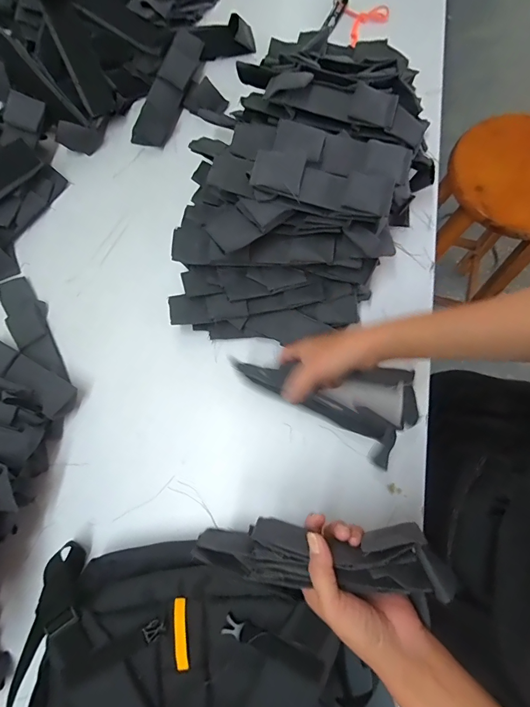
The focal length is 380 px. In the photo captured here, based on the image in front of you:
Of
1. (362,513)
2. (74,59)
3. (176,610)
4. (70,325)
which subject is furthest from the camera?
(74,59)

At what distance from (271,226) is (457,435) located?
1.218ft

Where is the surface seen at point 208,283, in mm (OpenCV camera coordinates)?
(-72, -89, 490)

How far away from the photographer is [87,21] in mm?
613

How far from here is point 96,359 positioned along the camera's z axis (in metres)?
0.528

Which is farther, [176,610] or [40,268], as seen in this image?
[40,268]

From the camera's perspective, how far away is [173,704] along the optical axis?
36.9 centimetres

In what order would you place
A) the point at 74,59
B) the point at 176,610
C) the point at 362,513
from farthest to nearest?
the point at 74,59, the point at 362,513, the point at 176,610

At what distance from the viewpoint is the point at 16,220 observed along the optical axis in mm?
571

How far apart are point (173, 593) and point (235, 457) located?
0.527ft

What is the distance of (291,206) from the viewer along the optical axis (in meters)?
0.413

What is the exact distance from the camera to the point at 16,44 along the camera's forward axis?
1.927ft

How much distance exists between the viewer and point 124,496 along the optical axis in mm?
478

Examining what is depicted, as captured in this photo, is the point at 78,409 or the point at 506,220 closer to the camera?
the point at 78,409

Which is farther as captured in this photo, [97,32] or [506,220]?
[506,220]

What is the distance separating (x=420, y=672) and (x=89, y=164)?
76.0cm

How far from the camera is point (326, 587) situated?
0.296 metres

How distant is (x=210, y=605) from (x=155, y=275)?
1.367 ft

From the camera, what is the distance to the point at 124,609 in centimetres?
38.2

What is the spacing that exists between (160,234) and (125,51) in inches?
12.55

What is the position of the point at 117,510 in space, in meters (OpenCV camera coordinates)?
(-0.182, 0.194, 0.474)

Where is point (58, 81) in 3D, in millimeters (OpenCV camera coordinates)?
(-332, -437, 616)

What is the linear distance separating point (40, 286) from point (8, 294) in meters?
0.047
